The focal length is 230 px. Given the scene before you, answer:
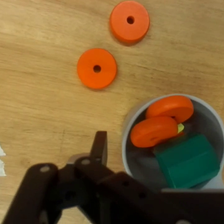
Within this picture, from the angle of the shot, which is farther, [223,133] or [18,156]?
[18,156]

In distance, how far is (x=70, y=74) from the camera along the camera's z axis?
0.221 meters

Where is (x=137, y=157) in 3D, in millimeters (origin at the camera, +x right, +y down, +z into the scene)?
(25, 44, 219)

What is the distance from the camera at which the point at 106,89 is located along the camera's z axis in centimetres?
22.5

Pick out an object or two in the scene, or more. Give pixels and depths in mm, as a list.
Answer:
- green block (189, 163): 175 mm

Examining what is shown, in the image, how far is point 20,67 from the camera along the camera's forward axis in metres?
0.216

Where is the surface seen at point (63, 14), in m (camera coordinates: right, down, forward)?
(-0.044, -0.090, 0.213)

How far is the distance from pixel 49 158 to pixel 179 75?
0.511 ft

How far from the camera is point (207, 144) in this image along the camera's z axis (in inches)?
7.03

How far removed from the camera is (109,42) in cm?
21.9

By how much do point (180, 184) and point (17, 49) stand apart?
184mm

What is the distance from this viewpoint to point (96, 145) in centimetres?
13.5

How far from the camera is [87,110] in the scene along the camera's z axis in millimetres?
227

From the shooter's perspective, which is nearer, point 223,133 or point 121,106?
point 223,133

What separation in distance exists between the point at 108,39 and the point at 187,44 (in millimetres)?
79

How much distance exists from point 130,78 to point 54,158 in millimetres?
110

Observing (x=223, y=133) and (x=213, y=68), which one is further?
(x=213, y=68)

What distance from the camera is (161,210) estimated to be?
0.242ft
